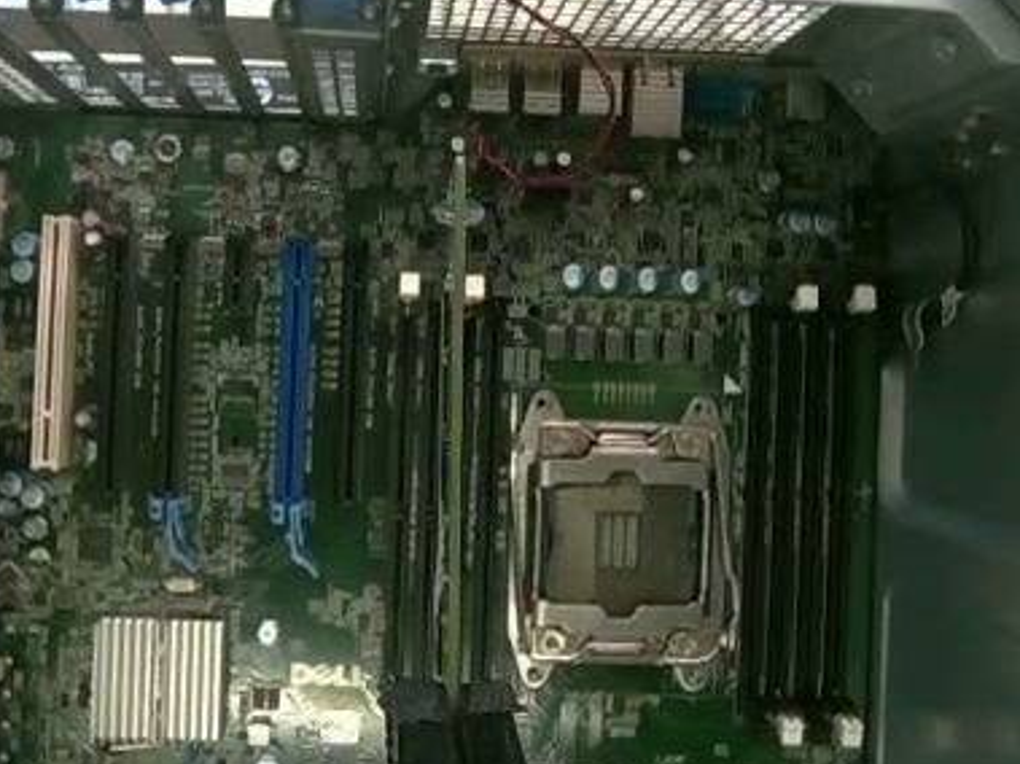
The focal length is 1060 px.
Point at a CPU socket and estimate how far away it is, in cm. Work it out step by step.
Pixel: (623, 547)
Edges: (621, 661), (625, 422)
Size in pixels = sqrt((625 - 621)^2 + (661 - 422)^2) = 239 px
Actual size: about 8.3 cm
Distance from the camera = focal length * actual size / size in pixels = 1060 * 8.3 / 239 = 36.8 cm
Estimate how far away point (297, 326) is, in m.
0.364
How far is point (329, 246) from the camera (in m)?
0.373
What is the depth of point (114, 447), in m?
0.364
